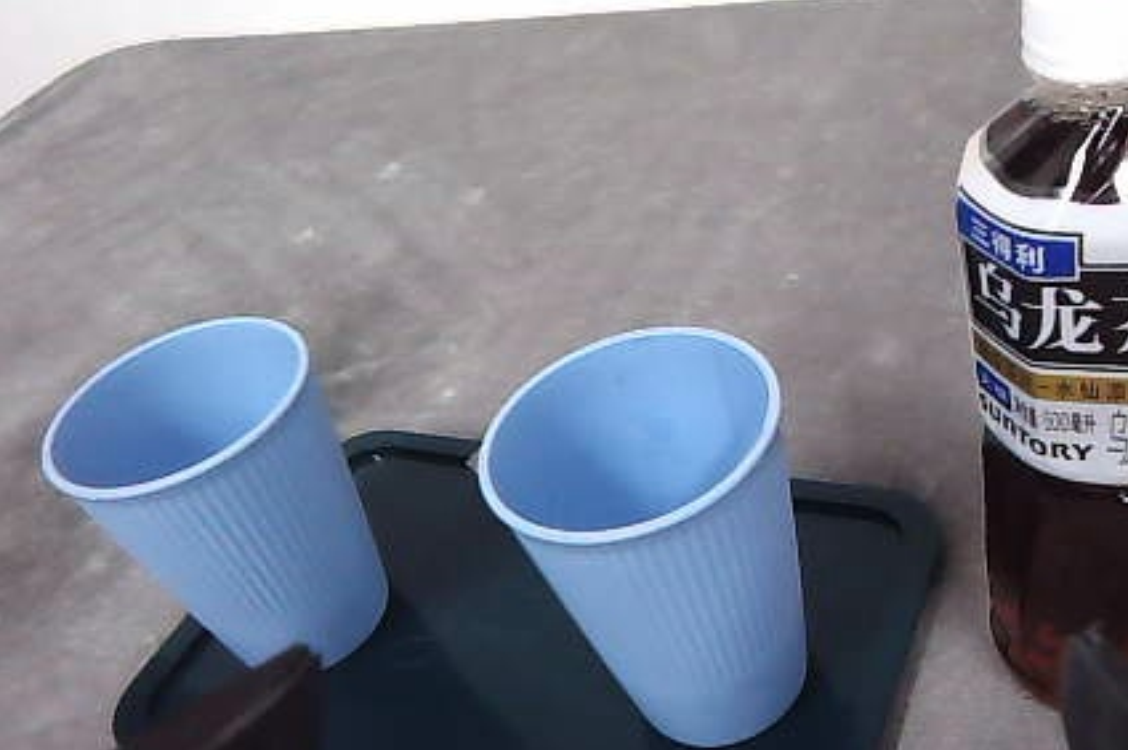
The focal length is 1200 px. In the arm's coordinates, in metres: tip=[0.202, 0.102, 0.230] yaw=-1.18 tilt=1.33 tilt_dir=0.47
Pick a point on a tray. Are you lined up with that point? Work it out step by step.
Tray: pixel (857, 557)
Going straight down, the gripper lands: below the picture
Error right in the picture ≈ 0.001 m
Error up in the picture ≈ 0.209 m
Picture right, in the arm's axes = (cos(yaw), sin(yaw)) = (cos(-1.18), sin(-1.18)) = (0.381, -0.925)
Picture up, in the arm's axes = (-sin(yaw), cos(yaw)) = (0.925, 0.381)
Move = error right × picture right + error up × picture up = 0.001 × (0.381, -0.925) + 0.209 × (0.925, 0.381) = (0.194, 0.079) m
New position = tip + move = (0.202, 0.102) + (0.194, 0.079) = (0.396, 0.181) m
Length of the move = √(0.194² + 0.079²) = 0.209 m
Lined up (within 0.02 m)? 0.209 ≥ 0.02, so no
